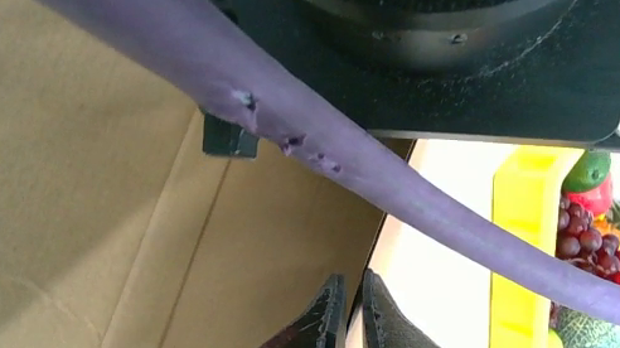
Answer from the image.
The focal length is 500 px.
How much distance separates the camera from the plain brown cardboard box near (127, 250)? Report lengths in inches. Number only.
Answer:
7.1
